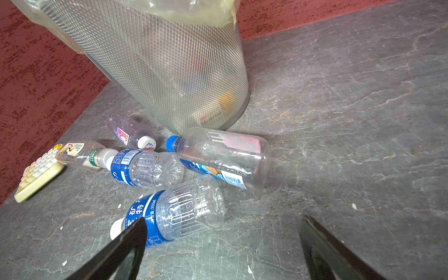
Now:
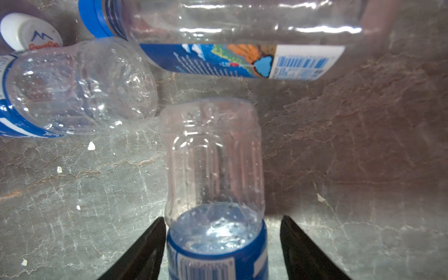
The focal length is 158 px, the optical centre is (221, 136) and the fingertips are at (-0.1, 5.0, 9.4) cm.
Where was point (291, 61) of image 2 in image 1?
[228, 177]
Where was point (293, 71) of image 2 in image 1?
[232, 182]
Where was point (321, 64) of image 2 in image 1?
[239, 181]
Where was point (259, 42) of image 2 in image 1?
[215, 168]
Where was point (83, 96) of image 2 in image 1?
[153, 170]
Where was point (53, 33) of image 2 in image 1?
[154, 144]
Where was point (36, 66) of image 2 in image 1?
[144, 156]
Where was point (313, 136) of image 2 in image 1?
[252, 223]
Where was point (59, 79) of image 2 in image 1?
[149, 162]
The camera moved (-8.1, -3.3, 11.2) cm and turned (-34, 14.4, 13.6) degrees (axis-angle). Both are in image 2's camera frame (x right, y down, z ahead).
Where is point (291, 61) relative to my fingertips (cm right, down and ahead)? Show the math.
Match in image 1: (228, 177)
Lens distortion: small
With the camera's turn undone = (228, 177) rotated by (34, -14.4, -13.6) degrees = (185, 83)
Parallax in x = 185 - 291 = -106 px
Pixels from centre = 185 - 221 = -36 px
Depth = (focal length * move right - pixels from centre * move ahead) / parallax = (158 * (-8.1) - (-36) * 11.2) / (-106) = (-1279.8 - (-403.2)) / (-106) = -876.6 / (-106) = 8.3 cm
Right of the camera: about 3.7 cm
Down from the camera: about -3.7 cm
From the fingertips = (right, down, depth) - fingertips = (3.7, -3.7, 8.3) - (-0.1, 5.0, 9.4) = (3.8, -8.7, -1.1) cm
Between the fingers? no
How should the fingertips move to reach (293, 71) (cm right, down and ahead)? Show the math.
Match in image 1: (232, 182)
Lens distortion: small
With the camera's turn undone = (232, 182) rotated by (34, -14.4, -13.6) degrees = (190, 87)
Parallax in x = 190 - 293 = -103 px
Pixels from centre = 190 - 221 = -31 px
Depth = (focal length * move right - pixels from centre * move ahead) / parallax = (158 * (-8.1) - (-31) * 11.2) / (-103) = (-1279.8 - (-347.2)) / (-103) = -932.6 / (-103) = 9.1 cm
Right of the camera: about 4.2 cm
Down from the camera: about -3.5 cm
From the fingertips = (right, down, depth) - fingertips = (4.2, -3.5, 9.1) - (-0.1, 5.0, 9.4) = (4.3, -8.5, -0.3) cm
Between the fingers? no
